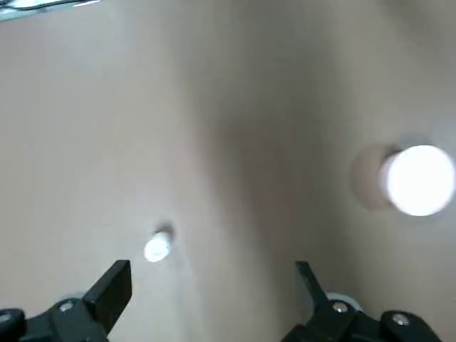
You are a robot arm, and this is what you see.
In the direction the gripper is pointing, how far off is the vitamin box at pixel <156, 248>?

26.1 centimeters in the pointing direction.

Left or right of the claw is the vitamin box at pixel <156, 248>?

left

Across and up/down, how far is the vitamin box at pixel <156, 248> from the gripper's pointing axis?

Move 11.0 centimeters to the left and 9.8 centimeters down.

